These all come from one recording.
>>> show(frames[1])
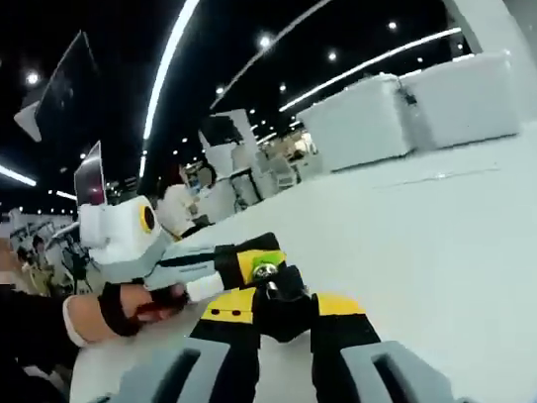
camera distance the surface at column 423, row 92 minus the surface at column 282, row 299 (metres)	0.325
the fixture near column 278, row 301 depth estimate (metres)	0.097
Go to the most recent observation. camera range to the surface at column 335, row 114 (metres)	0.680
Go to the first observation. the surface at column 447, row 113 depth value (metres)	0.398
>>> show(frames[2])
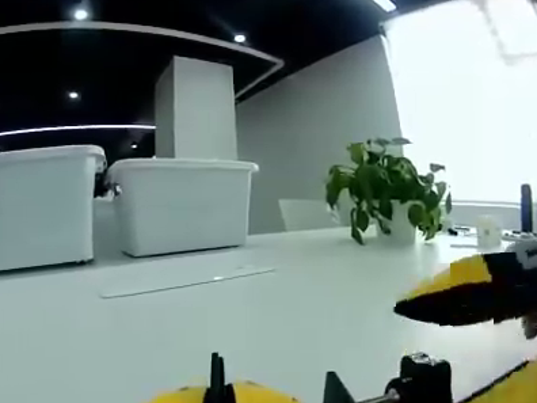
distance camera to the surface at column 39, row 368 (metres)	0.132
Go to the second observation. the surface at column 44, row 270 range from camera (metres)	0.477
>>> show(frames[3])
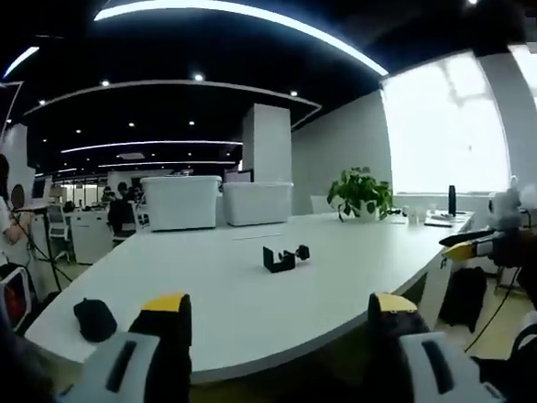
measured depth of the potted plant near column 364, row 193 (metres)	0.988
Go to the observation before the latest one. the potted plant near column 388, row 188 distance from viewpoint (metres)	0.767
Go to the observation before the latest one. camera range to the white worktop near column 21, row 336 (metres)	0.172
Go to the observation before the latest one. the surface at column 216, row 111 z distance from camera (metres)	3.122
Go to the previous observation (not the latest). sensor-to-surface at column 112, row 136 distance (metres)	4.887
